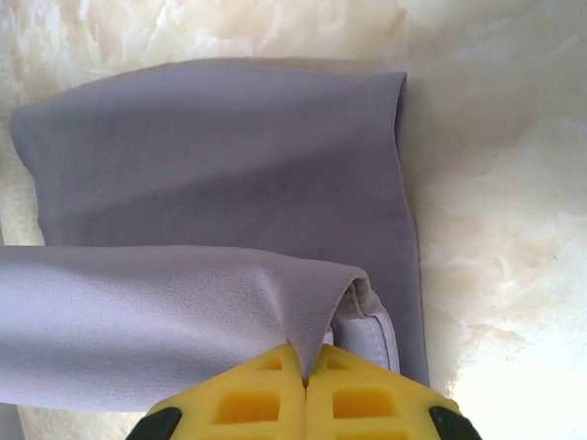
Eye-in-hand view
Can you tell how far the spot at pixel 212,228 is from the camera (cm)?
~21.9 cm
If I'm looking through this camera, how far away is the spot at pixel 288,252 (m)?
~0.185 m
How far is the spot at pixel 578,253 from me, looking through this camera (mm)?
~117 mm
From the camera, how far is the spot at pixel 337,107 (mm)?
~158 mm
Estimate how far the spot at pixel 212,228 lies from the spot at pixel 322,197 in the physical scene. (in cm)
~7.7 cm
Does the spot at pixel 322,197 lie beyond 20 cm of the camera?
no
